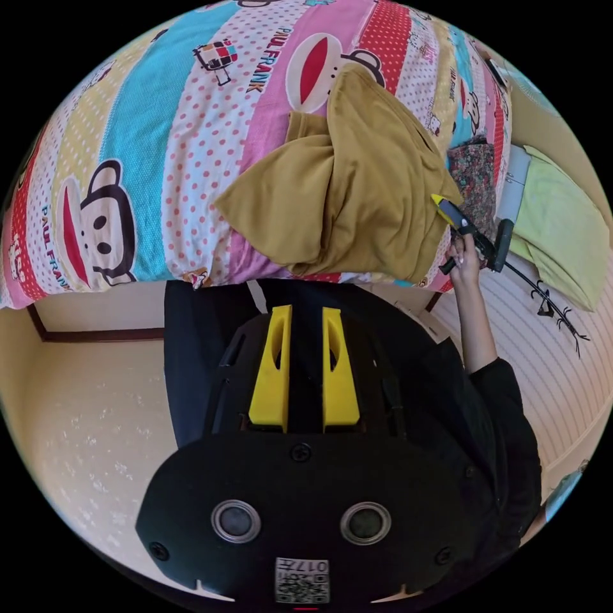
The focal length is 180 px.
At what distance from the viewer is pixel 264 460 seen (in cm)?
4.3

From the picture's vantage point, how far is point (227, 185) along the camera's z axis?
0.541 feet

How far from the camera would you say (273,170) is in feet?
0.501

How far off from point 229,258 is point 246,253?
2.4 cm

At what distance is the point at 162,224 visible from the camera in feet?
0.503

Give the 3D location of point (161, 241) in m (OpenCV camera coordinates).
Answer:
(-0.180, -0.085, 0.163)

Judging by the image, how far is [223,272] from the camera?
23.3 cm

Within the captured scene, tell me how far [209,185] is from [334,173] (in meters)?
0.142

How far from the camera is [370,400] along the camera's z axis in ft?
0.220

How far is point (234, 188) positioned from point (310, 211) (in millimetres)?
84

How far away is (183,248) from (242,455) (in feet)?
0.757

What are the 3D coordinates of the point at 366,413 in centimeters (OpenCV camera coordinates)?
(2.2, 4.0, 6.3)

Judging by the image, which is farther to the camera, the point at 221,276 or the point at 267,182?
the point at 221,276

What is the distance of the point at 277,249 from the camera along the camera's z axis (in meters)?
0.196

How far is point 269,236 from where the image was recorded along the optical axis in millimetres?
188

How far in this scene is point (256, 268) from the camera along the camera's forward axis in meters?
0.245

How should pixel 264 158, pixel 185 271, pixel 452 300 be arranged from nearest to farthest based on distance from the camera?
pixel 264 158 → pixel 185 271 → pixel 452 300

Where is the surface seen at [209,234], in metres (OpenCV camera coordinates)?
(-0.122, -0.094, 0.184)

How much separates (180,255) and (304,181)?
17.1 centimetres

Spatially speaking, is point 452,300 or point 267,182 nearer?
point 267,182

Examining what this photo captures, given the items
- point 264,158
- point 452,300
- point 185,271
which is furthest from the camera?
point 452,300

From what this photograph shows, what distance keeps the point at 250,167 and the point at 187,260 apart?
13.6cm
